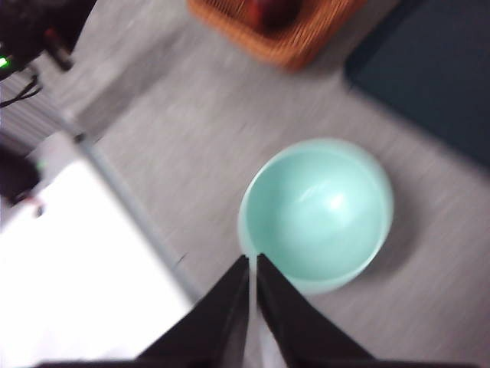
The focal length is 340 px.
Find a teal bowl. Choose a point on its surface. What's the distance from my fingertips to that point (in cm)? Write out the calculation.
Where the fingertips would meet: pixel (253, 265), depth ≈ 12.3 cm
Teal bowl: pixel (317, 206), depth ≈ 33.3 cm
Ahead = object depth - fingertip depth = 33.3 - 12.3 = 21.0 cm
Right of the fingertips ≈ 6.3 cm
Down from the fingertips ≈ -0.7 cm
Distance = √(ahead² + right² + down²) = √(21.0² + 6.3² + (-0.7)²) = 21.9 cm
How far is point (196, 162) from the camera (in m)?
0.401
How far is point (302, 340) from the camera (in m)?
0.071
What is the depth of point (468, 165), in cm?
30.3
